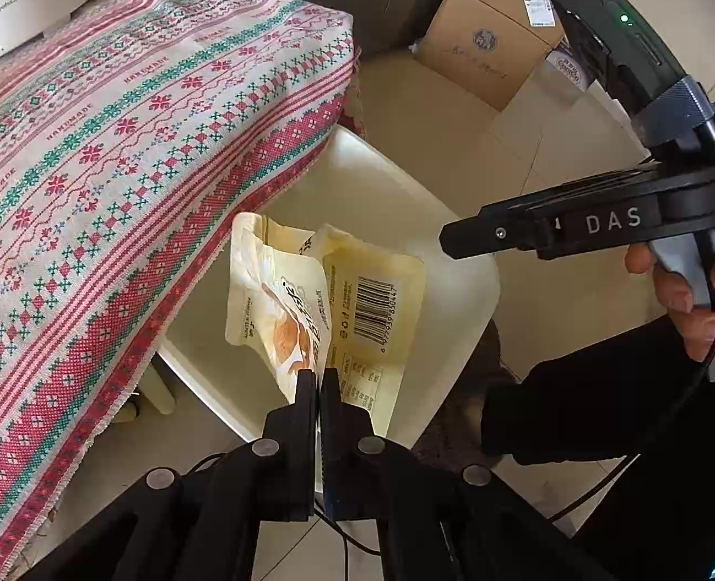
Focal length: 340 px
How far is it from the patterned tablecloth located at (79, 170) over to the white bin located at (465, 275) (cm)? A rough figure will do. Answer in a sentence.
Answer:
The 3D distance between the patterned tablecloth located at (79, 170) and the white bin located at (465, 275) comes to 30 cm.
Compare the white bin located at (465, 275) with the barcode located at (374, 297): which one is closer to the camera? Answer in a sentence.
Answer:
For the white bin located at (465, 275) versus the barcode located at (374, 297), closer to the camera is the barcode.
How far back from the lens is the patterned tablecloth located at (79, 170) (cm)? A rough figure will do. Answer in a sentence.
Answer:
The image puts the patterned tablecloth located at (79, 170) at a depth of 14 cm.
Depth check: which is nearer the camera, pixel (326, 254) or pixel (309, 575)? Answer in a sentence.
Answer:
Of pixel (326, 254) and pixel (309, 575), the one in front from the camera's view is pixel (326, 254).
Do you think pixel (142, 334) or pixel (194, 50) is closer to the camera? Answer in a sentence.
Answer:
Between pixel (142, 334) and pixel (194, 50), the one closer to the camera is pixel (142, 334).
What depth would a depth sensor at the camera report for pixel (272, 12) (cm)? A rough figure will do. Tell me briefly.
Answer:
The camera is separated from pixel (272, 12) by 24 cm.
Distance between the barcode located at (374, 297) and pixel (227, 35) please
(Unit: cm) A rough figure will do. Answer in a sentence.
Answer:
The distance of the barcode located at (374, 297) from pixel (227, 35) is about 26 cm.
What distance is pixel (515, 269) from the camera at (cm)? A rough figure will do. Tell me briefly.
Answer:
The camera is separated from pixel (515, 269) by 69 cm.
